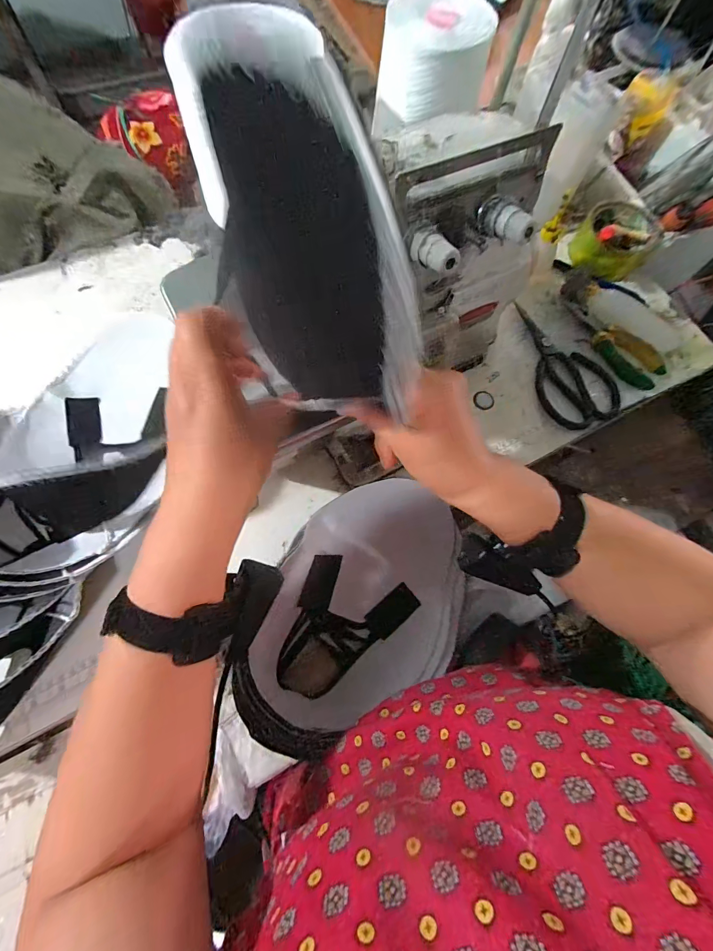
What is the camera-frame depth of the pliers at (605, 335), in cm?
47.5
